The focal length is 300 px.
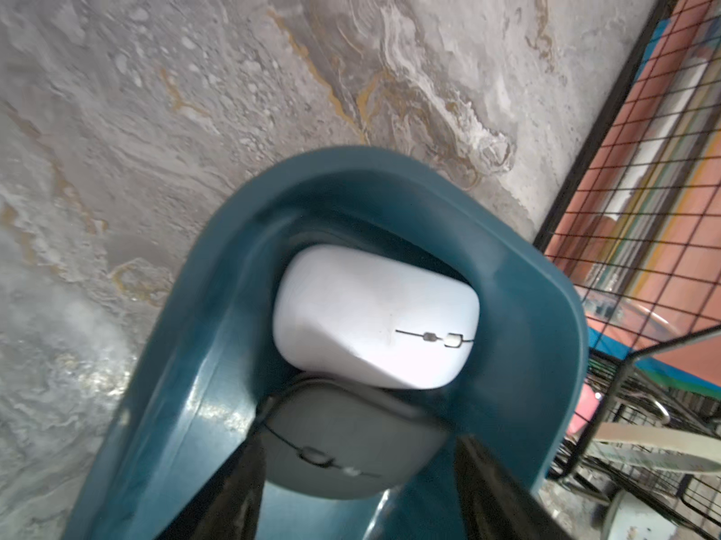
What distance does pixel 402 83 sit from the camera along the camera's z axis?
0.482 feet

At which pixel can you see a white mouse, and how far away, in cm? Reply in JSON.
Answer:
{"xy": [370, 317], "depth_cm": 13.2}

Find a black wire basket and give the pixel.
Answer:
(684,187)

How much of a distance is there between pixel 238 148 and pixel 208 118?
14 millimetres

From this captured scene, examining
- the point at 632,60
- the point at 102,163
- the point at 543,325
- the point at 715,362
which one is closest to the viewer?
the point at 102,163

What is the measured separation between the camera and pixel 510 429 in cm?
14.7

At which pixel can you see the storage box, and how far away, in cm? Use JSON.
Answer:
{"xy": [539, 355], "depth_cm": 14.3}

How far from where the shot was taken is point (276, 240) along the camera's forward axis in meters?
0.133

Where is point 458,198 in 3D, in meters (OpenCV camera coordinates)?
(0.030, -0.020, 0.093)

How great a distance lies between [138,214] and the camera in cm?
11.7

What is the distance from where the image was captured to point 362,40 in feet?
0.449

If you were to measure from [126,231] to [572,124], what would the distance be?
24.5 cm

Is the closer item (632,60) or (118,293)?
(118,293)

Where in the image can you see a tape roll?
(666, 454)

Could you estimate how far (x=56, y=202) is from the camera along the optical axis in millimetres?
107

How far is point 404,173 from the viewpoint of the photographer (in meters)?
0.084

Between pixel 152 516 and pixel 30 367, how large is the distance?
0.259ft

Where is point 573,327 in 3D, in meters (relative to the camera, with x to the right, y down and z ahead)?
(0.088, 0.023, 0.125)

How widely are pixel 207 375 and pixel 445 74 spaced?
176 millimetres

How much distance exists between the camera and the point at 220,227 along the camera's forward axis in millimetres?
69

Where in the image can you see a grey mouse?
[346,449]

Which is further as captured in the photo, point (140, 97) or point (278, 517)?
point (278, 517)
